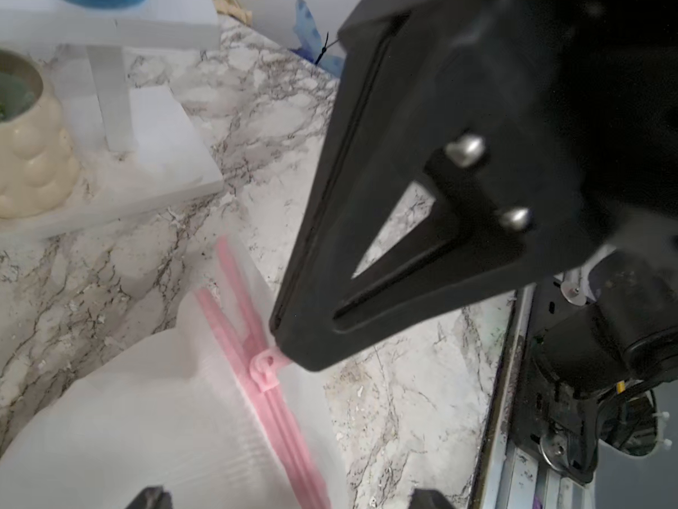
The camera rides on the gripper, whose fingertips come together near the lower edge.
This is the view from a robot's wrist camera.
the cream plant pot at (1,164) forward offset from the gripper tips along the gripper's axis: 21.3 centimeters
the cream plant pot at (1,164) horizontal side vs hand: left
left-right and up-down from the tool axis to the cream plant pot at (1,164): 20.1 centimeters to the left; 4.3 centimeters up
